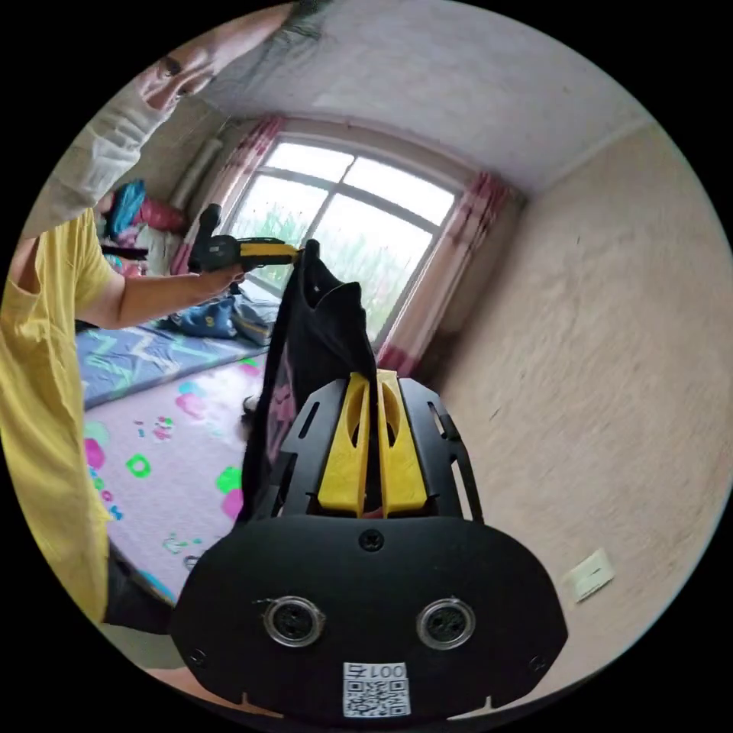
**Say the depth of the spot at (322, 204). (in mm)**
1803 mm.

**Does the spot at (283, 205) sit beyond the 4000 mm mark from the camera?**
no

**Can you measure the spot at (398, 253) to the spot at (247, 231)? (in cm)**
roughly 177.8 cm

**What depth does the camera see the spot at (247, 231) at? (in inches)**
The depth is 77.5 in.

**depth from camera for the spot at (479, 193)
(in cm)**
I'd estimate 136.3 cm.

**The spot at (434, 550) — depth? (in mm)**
41 mm, roughly.

